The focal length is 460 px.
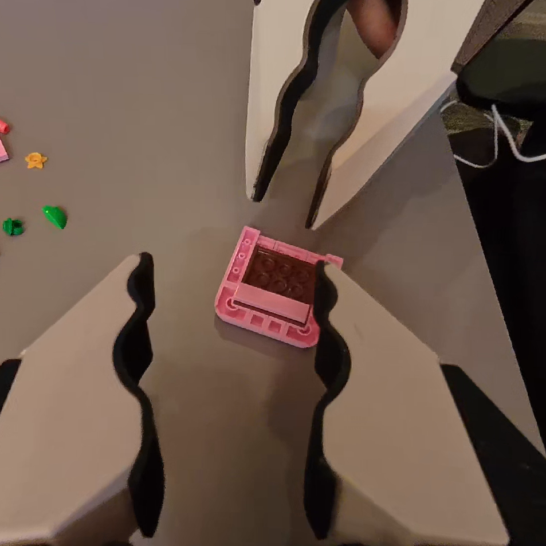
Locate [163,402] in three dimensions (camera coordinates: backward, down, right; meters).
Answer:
(-0.179, 0.053, -0.045)

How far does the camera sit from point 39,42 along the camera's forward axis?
0.883 ft

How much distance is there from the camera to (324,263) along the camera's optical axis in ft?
0.484

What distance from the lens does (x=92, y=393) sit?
0.267 ft

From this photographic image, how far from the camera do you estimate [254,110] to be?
0.556ft

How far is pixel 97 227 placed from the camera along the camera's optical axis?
21.5 centimetres

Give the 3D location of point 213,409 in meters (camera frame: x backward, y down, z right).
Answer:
(-0.182, 0.056, -0.025)

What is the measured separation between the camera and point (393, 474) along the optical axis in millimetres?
70

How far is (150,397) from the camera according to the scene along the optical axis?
180 millimetres

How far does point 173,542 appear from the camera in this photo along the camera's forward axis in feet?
0.509

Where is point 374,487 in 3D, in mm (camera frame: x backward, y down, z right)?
(-68, 32, 15)

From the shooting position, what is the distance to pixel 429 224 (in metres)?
0.248
